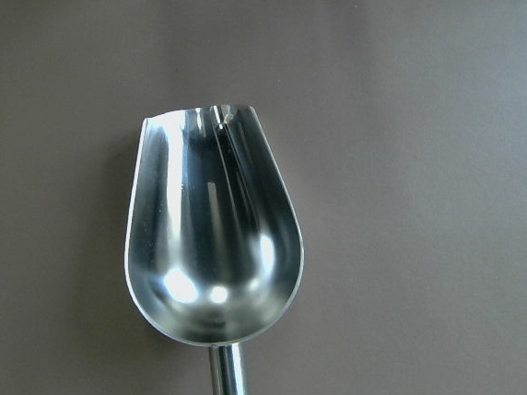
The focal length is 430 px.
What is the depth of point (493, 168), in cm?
27.4
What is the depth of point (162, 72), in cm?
29.1
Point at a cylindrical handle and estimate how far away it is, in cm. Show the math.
Pixel: (227, 360)
Edges: (211, 372), (244, 368)
Apparent span = sqrt((244 - 211)**2 + (372 - 368)**2) = 33 px
Real span ~ 1.9 cm
Distance from the camera = focal length * real span / apparent span = 430 * 1.9 / 33 = 24.8 cm
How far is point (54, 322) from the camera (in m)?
0.268
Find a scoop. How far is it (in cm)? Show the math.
Pixel: (215, 259)
Edges: (125, 249), (302, 249)
Apparent span = 302 - 125 = 177 px
Real span ~ 9.9 cm
Distance from the camera = focal length * real span / apparent span = 430 * 9.9 / 177 = 24.1 cm
